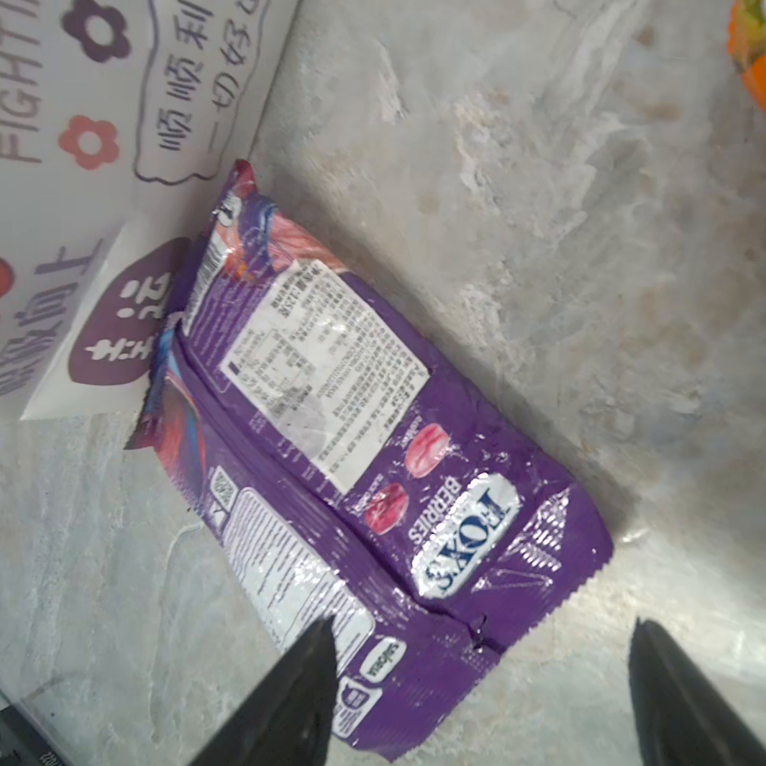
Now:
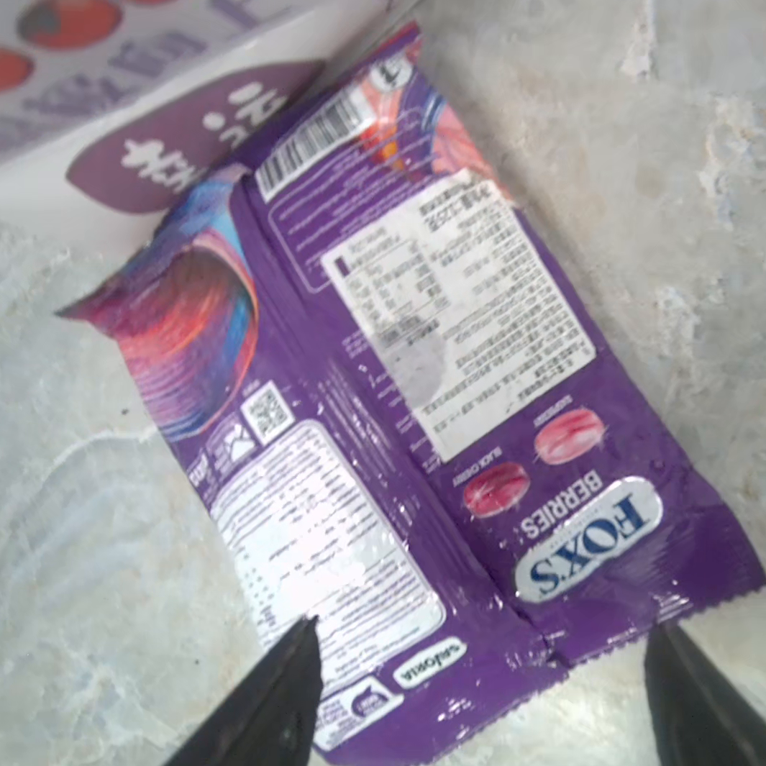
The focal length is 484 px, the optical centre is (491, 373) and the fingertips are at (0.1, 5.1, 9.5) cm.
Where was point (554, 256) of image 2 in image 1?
[382, 296]
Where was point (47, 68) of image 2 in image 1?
out of view
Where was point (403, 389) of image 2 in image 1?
[299, 446]
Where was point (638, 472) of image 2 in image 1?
[486, 468]
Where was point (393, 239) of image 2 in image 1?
[260, 335]
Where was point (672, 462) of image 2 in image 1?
[511, 449]
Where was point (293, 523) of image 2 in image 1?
[260, 565]
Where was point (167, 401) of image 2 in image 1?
[184, 493]
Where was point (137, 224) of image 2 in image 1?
[139, 383]
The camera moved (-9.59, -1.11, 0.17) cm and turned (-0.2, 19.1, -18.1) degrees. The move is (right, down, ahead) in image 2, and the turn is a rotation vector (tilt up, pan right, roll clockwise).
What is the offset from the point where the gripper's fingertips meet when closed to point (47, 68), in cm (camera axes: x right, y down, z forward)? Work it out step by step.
Same point in image 1: out of view, so can't triangulate
Depth ~ 8.7 cm
Right of the camera ~ -7.9 cm
Down from the camera ~ -5.1 cm
Offset = (right, down, depth) - fingertips = (-7.9, -5.1, 8.7) - (0.1, 5.1, 9.5) = (-8.0, -10.2, -0.8) cm
If I closed now, would that point be between the fingertips? no
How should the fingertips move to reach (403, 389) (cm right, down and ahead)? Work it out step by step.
Same point in image 1: (299, 446)
Lens distortion: small
Without the rotation = (299, 446) rotated by (0.2, -19.1, 18.1) degrees = (59, 354)
Parallax in x = 59 - 403 = -344 px
Pixels from centre = 59 - 491 = -432 px
Depth = (focal length * move right - pixels from centre * move ahead) / parallax = (484 * (-9.59) - (-432) * 0.17) / (-344) = (-4641.56 - (-73.44)) / (-344) = -4568.12 / (-344) = 13.3 cm
Right of the camera = (x - centre x) * depth / focal length = (403 - 491) * 13.3 / 484 = -2.4 cm
Down from the camera = (y - centre y) * depth / focal length = (389 - 373) * 13.3 / 484 = 0.4 cm
Offset = (right, down, depth) - fingertips = (-2.4, 0.4, 13.3) - (0.1, 5.1, 9.5) = (-2.5, -4.7, 3.8) cm
If I closed now, would that point be between the fingertips? no
